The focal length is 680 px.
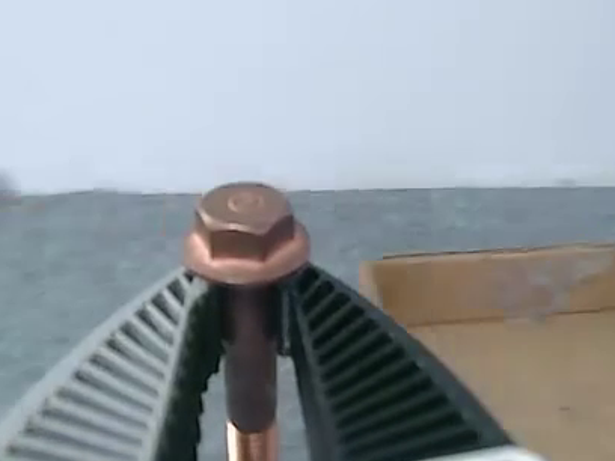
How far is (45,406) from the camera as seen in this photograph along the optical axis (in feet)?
0.302

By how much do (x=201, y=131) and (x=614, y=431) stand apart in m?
0.292

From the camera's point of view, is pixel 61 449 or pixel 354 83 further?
pixel 354 83

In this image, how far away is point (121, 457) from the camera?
0.278 feet

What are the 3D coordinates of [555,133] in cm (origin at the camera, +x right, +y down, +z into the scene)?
(16.5, -6.5, 45.0)

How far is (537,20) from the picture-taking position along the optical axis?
404 mm

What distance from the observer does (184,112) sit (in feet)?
1.435

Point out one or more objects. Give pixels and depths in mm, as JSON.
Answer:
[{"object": "hex bolt", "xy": [247, 347], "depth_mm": 126}]

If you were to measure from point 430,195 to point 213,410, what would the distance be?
22.6 centimetres

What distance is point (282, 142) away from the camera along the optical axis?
451 mm

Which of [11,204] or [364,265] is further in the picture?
[11,204]

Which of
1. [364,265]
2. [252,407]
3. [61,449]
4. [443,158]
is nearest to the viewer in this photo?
[61,449]

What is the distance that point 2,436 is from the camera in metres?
0.087

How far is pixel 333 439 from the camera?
8.9 centimetres

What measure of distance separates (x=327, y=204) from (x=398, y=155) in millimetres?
58

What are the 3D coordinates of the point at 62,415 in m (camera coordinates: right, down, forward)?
(-0.032, 0.024, 0.091)

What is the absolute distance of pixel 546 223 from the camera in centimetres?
43.0

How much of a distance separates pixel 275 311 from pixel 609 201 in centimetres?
39.0
